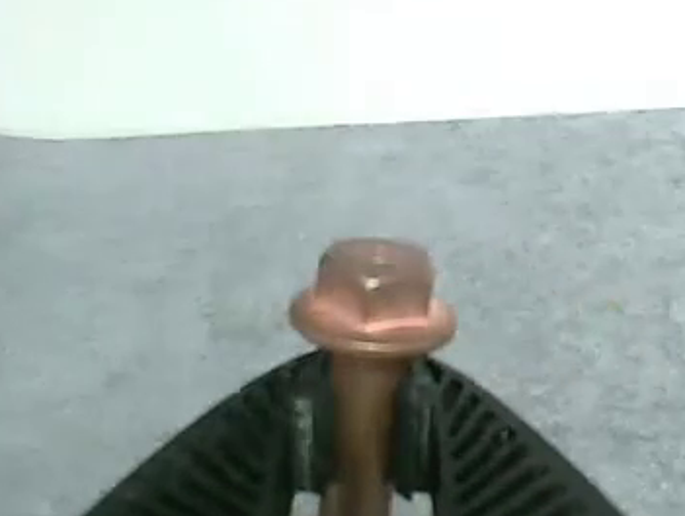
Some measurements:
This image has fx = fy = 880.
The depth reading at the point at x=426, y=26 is 49.7 cm.
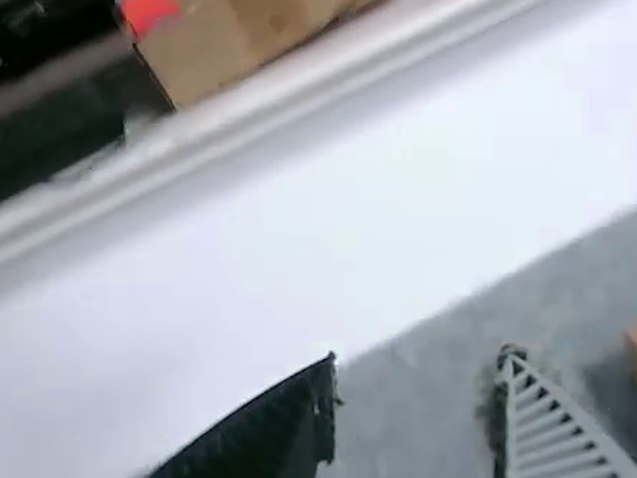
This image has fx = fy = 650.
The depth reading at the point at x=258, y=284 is 50.4 cm.
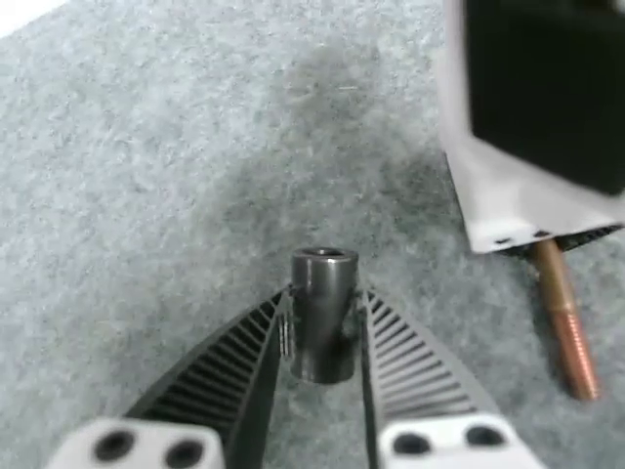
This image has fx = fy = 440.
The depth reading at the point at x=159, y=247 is 22.3 cm.
